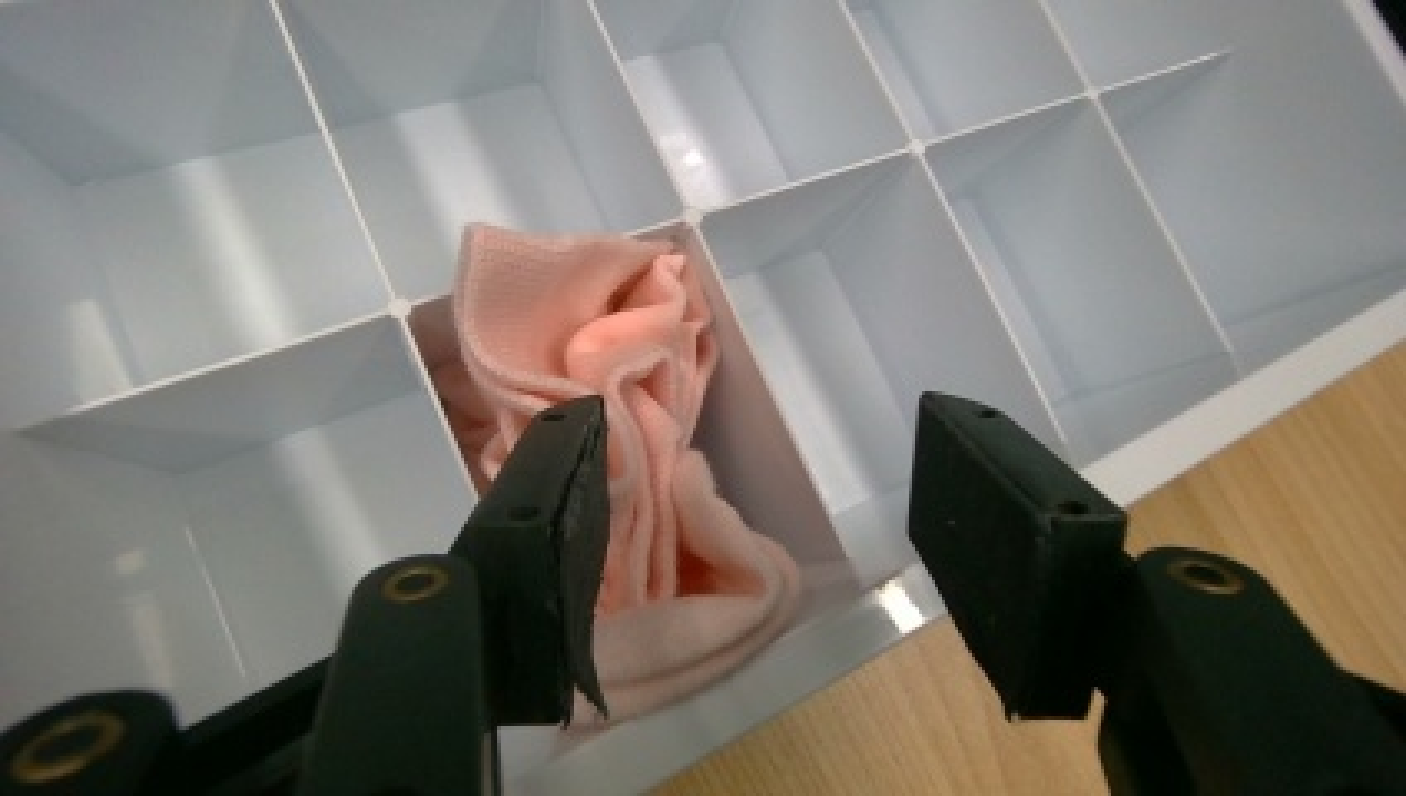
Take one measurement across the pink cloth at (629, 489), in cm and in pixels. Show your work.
Physical size: about 7.8 cm
Edge pixels: (528, 236), (705, 680)
Size in pixels = sqrt((705 - 528)^2 + (680 - 236)^2) = 478 px
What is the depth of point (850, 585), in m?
0.12
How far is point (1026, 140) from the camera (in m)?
0.20
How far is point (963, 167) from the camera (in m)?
0.20
